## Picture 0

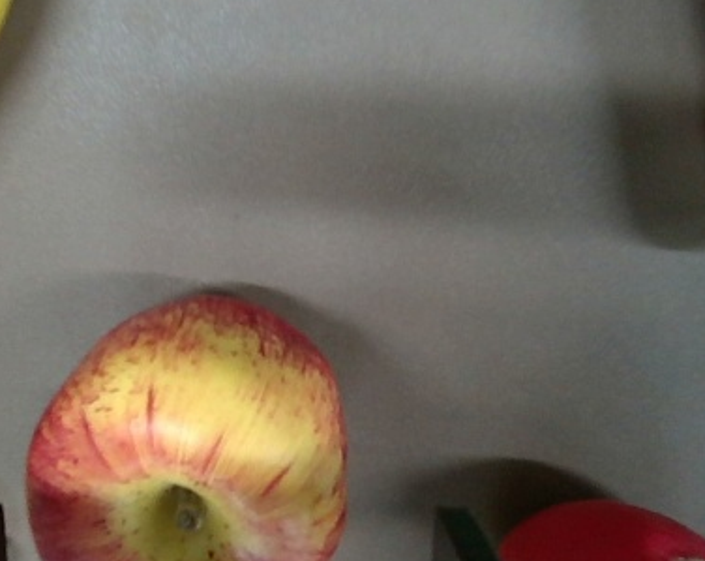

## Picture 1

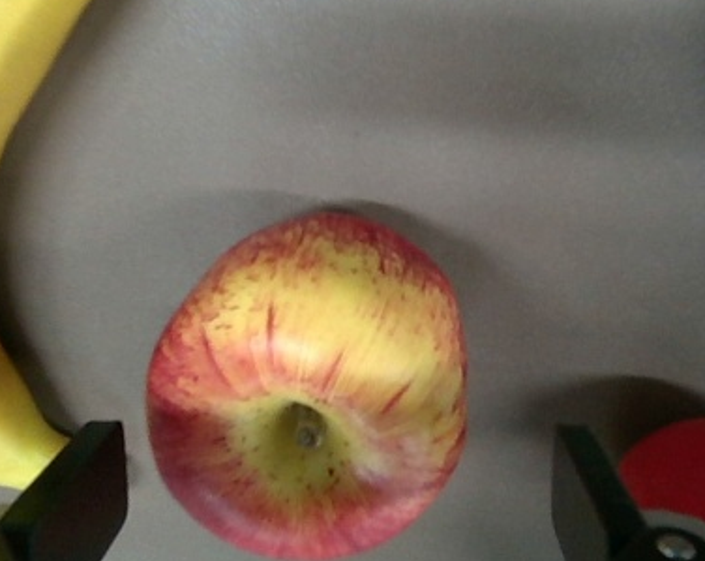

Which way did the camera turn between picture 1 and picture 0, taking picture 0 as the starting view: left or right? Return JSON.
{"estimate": "left"}

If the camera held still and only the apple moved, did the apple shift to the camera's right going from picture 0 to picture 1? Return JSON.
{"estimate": "yes"}

